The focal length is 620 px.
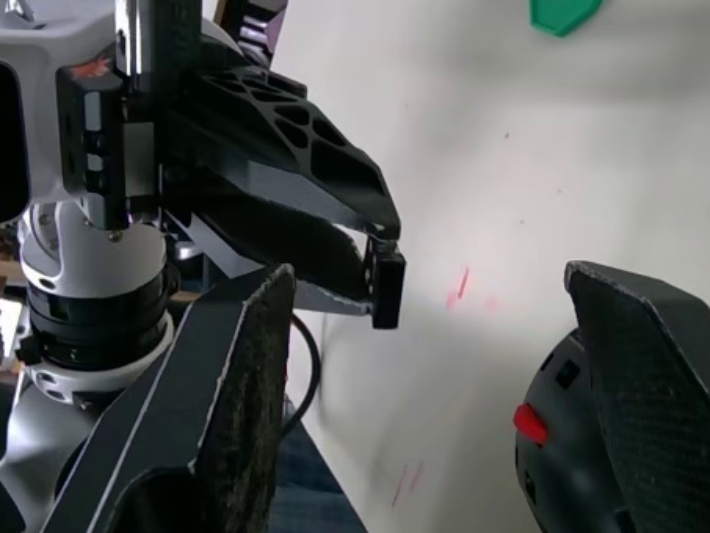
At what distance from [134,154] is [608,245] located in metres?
0.154

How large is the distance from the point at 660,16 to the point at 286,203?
0.538 feet

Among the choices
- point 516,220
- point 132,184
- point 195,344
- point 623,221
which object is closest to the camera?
point 195,344

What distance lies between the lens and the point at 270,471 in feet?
0.271

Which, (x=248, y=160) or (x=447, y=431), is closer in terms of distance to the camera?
(x=248, y=160)

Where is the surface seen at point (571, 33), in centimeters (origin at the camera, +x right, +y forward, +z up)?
(8.8, 24.5, 9.5)

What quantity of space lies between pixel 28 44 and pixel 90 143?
0.033 m

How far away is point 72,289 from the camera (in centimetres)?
26.1

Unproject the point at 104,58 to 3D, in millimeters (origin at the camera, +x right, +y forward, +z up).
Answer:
(-65, 158, 54)

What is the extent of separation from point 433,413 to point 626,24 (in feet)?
0.589

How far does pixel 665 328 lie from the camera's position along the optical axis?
7.2 cm

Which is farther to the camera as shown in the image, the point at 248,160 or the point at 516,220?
the point at 516,220

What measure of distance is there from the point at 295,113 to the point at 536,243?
142mm

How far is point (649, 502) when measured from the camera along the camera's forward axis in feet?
0.248

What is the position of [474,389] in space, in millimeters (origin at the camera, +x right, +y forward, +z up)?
(50, 259, -51)

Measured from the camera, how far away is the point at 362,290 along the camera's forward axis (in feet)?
0.371

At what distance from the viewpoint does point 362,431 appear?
0.338m

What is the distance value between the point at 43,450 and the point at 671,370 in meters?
0.319

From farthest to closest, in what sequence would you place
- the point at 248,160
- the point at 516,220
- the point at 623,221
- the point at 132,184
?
the point at 516,220 > the point at 623,221 > the point at 132,184 > the point at 248,160

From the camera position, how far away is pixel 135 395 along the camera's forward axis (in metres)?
0.069

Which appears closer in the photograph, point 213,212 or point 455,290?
point 213,212

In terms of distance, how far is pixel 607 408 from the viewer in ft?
0.295

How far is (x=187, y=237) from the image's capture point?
165mm
